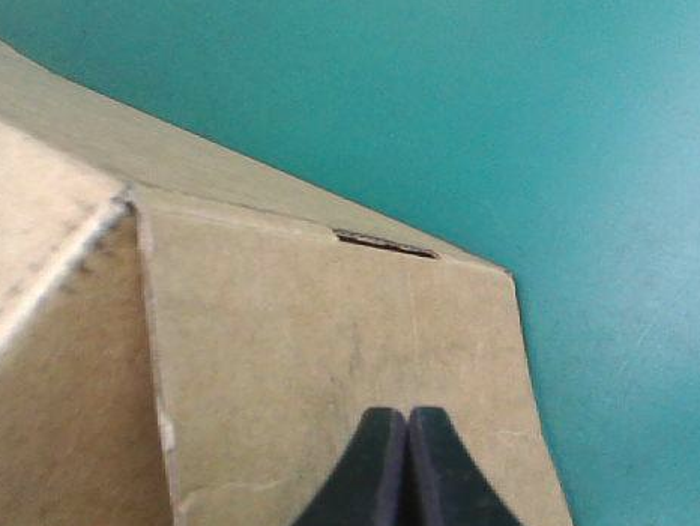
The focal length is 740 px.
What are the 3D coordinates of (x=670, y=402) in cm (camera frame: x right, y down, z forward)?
(11.0, 4.8, 24.9)

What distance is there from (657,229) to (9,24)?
37.0 centimetres

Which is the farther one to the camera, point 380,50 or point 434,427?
point 380,50

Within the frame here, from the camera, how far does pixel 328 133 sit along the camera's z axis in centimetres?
32.7

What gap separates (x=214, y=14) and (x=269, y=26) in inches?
1.35

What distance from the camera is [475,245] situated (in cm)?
28.9

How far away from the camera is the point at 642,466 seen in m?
0.251

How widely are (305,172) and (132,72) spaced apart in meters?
0.120

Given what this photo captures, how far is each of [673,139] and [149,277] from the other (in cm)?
20.9

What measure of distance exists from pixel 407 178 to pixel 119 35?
187 mm

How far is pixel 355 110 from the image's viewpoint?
0.322m

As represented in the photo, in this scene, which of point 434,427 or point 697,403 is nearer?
point 434,427

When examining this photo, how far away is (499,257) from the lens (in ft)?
0.932

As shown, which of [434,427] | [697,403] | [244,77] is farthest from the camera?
[244,77]

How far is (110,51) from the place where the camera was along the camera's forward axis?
0.396m

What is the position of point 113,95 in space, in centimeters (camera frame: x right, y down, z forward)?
(-12.1, -8.6, 39.2)

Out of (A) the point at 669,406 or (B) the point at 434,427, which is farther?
(A) the point at 669,406

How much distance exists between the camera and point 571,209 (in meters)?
0.273

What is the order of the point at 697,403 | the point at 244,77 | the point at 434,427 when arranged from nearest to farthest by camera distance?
1. the point at 434,427
2. the point at 697,403
3. the point at 244,77

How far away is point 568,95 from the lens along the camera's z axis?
27.8 cm

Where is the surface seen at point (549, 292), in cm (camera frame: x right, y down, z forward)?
(7.4, 1.1, 27.3)

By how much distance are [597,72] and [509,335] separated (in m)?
0.104

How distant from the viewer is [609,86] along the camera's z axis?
0.889 ft
